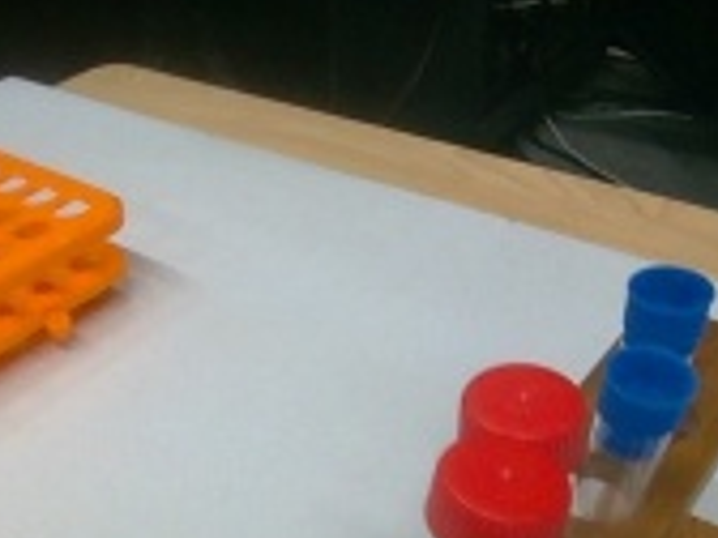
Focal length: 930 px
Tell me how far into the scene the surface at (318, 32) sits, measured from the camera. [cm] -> 165.8 centimeters
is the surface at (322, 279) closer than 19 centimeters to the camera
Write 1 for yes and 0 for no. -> 0
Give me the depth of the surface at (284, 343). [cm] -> 39.3 centimeters
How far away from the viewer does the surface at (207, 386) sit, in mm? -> 369 millimeters
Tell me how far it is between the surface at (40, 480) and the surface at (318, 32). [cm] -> 142.2 centimeters
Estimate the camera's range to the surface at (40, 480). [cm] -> 32.2 centimeters
